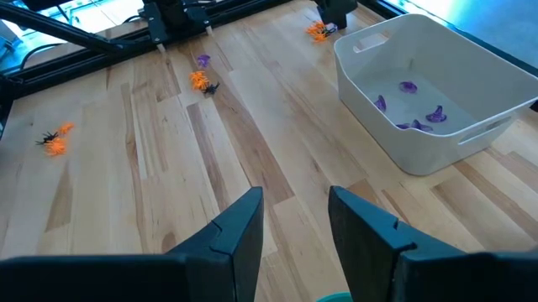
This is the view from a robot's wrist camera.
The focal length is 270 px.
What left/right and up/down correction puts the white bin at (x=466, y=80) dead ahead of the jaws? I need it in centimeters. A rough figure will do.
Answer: right 23 centimetres and up 2 centimetres
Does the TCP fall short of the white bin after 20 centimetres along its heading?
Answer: yes
